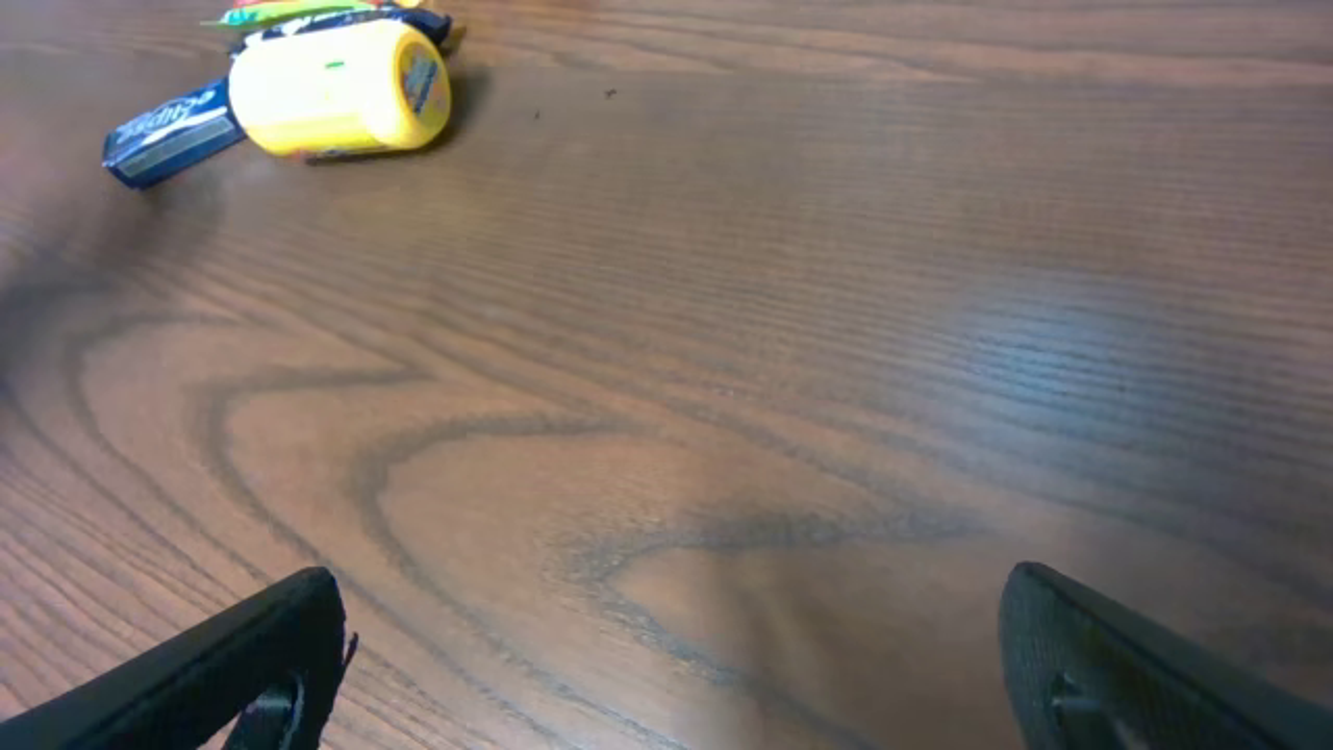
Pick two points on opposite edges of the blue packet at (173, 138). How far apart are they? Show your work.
Real size ≈ 3.5 cm
Endpoints: (158, 109), (187, 166)
Size in pixels = sqrt((187 - 158)^2 + (166 - 109)^2) = 64 px
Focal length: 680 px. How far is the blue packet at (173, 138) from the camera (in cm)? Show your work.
Depth = focal length * real size / size in pixels = 680 * 3.5 / 64 = 37.2 cm
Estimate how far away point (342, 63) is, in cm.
29.5
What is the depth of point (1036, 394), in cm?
19.5
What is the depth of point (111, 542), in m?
0.259
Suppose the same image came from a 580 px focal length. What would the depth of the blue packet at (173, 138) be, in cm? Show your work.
Depth = focal length * real size / size in pixels = 580 * 3.5 / 64 = 31.7 cm
